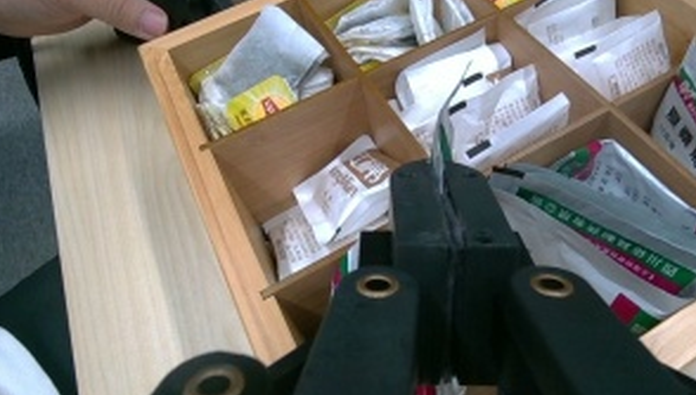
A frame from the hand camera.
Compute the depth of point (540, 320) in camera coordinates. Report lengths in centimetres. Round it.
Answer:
6
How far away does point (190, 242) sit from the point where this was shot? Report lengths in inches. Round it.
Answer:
11
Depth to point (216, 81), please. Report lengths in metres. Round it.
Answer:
0.25
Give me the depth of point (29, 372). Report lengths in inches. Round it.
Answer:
12
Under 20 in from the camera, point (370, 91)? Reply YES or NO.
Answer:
YES.
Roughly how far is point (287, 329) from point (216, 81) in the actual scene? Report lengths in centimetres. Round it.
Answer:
14
